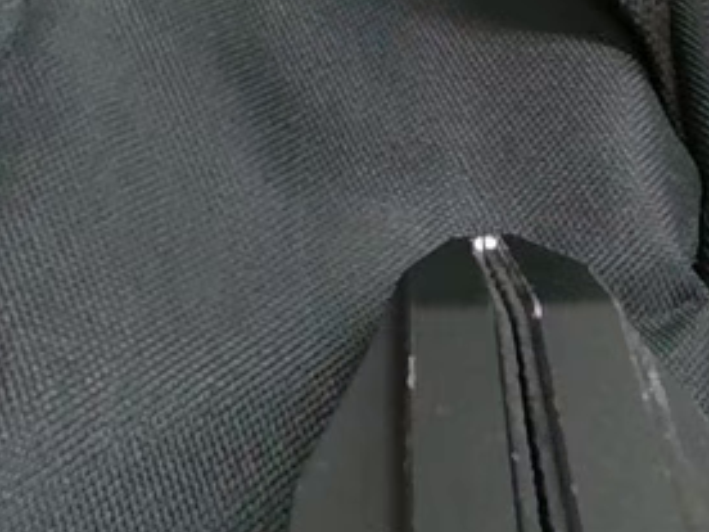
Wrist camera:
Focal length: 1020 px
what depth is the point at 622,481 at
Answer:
6.3 cm
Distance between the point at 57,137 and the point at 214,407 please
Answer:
3.0 cm
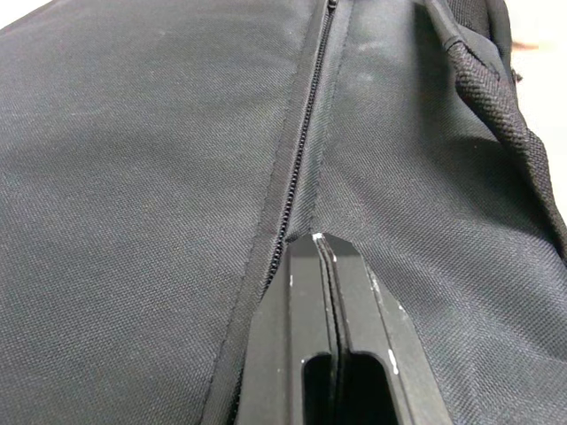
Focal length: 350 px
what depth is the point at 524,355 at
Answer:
8.9 cm
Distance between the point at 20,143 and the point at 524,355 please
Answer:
17.4 cm
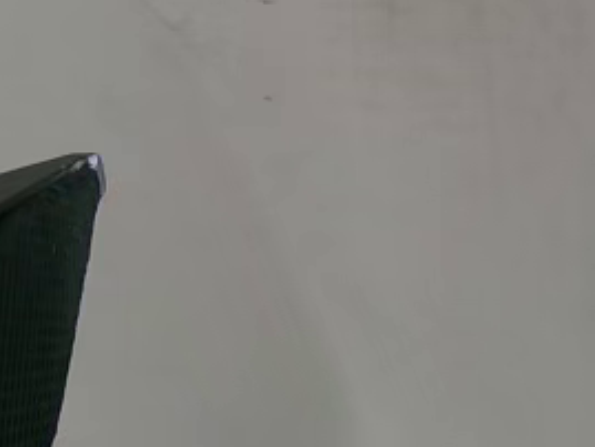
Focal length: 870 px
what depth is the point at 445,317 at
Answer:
17.4 cm
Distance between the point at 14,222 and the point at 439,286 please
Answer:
11.5 cm
